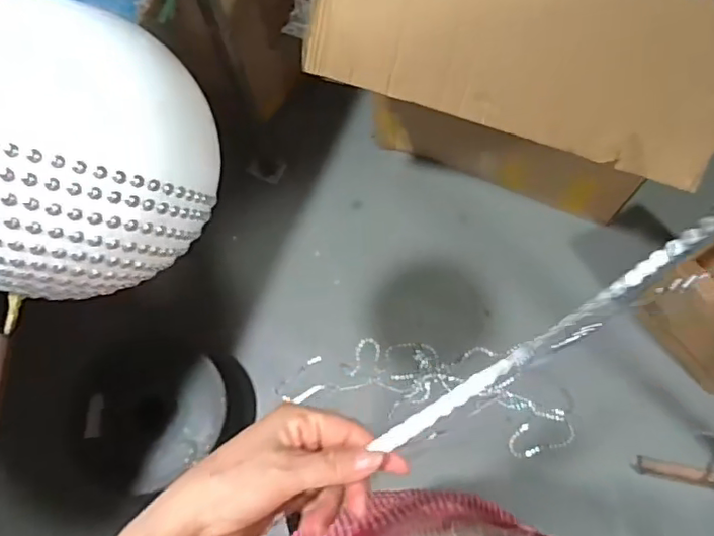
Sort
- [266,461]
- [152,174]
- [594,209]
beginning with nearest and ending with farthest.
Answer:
[266,461], [152,174], [594,209]

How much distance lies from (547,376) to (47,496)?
3.427ft

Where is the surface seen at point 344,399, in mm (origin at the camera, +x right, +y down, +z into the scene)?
(-20, 294, 1299)

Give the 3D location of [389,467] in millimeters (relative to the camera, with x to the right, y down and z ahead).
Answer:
(21, 115, 334)

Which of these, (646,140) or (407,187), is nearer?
(646,140)

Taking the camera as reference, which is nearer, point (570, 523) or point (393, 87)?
point (393, 87)

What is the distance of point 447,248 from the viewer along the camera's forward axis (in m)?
1.364

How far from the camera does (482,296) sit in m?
1.362

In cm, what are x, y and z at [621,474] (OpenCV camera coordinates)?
(61.3, 47.6, 127.1)

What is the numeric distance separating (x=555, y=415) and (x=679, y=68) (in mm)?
790

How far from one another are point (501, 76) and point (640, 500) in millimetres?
994

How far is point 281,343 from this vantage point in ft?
4.438

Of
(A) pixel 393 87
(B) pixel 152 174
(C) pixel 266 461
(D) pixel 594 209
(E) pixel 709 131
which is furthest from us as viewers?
(D) pixel 594 209

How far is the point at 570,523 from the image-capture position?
4.555ft

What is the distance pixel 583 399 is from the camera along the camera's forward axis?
4.264 ft

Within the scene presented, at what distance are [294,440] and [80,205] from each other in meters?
0.183

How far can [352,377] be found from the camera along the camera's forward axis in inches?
51.66

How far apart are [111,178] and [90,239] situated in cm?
4.0

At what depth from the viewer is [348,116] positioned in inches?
58.36

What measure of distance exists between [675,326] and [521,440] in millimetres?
438

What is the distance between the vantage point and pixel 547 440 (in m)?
1.265

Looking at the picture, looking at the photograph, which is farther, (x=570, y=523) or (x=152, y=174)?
(x=570, y=523)

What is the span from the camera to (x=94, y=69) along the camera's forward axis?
1.130 feet
